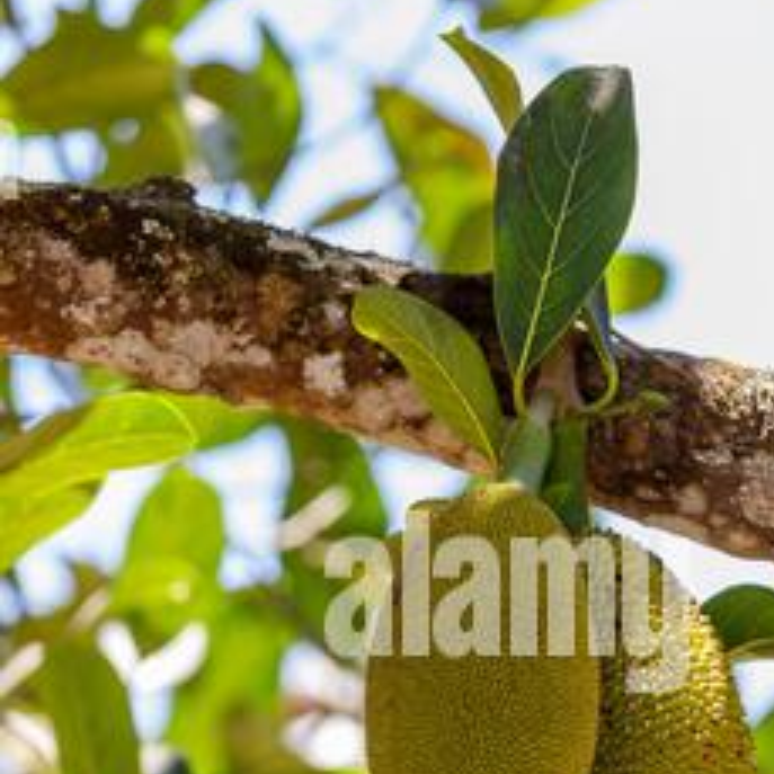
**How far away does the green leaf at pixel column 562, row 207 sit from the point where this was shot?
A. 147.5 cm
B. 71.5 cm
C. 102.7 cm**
A. 147.5 cm

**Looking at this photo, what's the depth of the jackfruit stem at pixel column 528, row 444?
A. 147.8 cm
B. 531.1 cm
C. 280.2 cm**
A. 147.8 cm

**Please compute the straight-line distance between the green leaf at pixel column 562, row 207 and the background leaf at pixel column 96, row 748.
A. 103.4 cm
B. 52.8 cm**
B. 52.8 cm

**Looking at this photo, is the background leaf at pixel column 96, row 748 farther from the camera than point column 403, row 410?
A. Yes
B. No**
A. Yes

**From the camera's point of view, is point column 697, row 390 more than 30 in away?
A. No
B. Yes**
B. Yes

